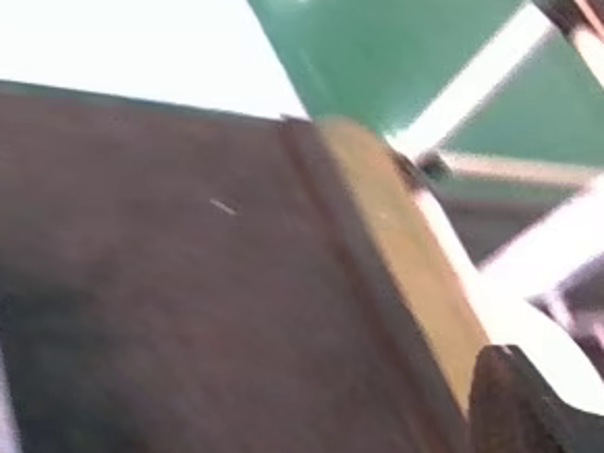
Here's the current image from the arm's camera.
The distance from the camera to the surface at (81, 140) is 36.9 centimeters.
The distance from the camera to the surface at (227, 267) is 37.3 centimeters.
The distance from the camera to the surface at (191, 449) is 30.8 centimeters.
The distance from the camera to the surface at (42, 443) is 27.4 centimeters.
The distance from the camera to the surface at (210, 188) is 39.7 centimeters.
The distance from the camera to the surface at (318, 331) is 38.1 centimeters.
